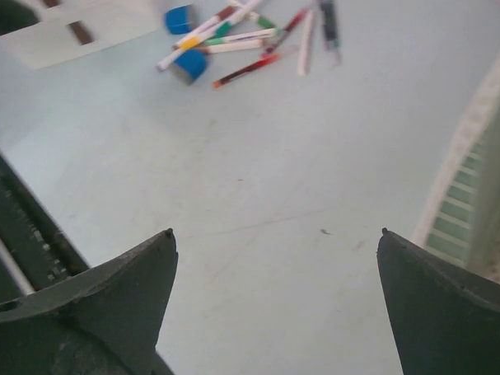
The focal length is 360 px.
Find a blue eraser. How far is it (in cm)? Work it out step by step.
Position in the image: (179, 18)
Edge pixels: (165, 24), (194, 17)
Span in the image = √((194 − 165)² + (24 − 17)²) = 30 px
True span ≈ 5.0 cm
Depth = focal length × true span ÷ span in the image = 360 × 5.0 ÷ 30 = 60.0 cm
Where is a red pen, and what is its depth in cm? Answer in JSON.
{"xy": [300, 16], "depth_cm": 58.4}
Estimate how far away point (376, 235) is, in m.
0.45
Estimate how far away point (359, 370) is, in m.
0.40
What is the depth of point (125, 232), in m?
0.49
